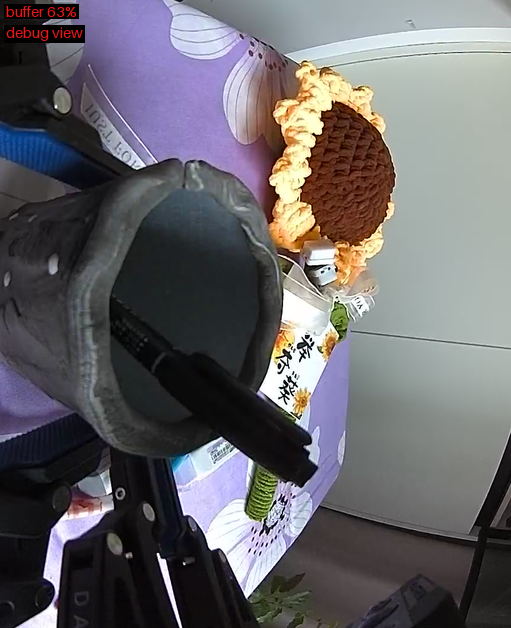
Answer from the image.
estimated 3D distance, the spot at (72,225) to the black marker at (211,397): 48 mm
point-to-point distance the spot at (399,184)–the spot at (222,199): 588 mm
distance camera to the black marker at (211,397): 79 mm
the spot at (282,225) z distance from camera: 270 mm
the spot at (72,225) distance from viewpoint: 65 mm
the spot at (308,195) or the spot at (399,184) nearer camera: The spot at (308,195)
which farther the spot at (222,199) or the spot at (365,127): The spot at (365,127)
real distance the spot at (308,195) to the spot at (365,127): 91 mm
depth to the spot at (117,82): 153 mm
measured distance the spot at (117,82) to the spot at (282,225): 158 mm
